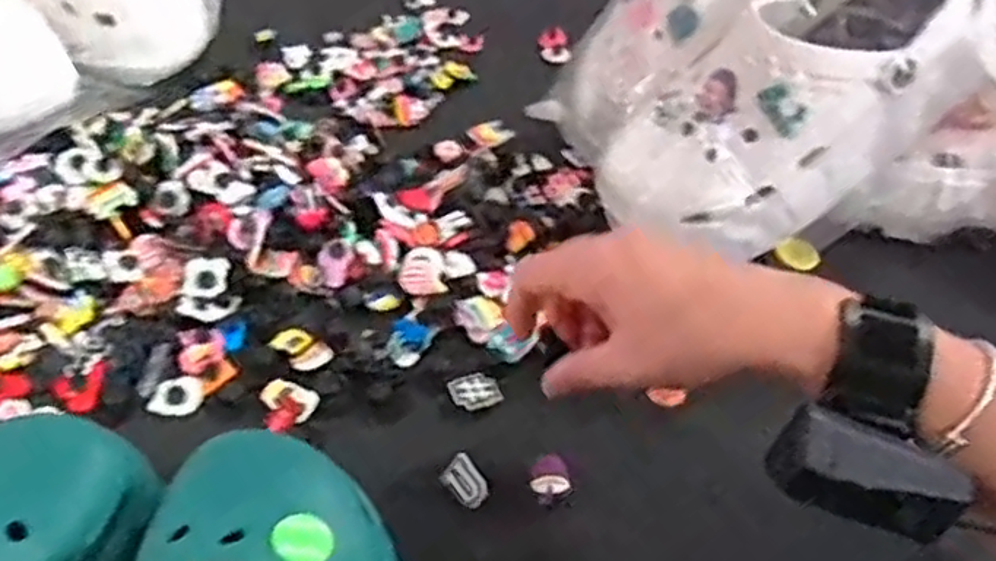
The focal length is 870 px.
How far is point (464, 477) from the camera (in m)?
0.455
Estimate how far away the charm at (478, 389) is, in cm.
50.2
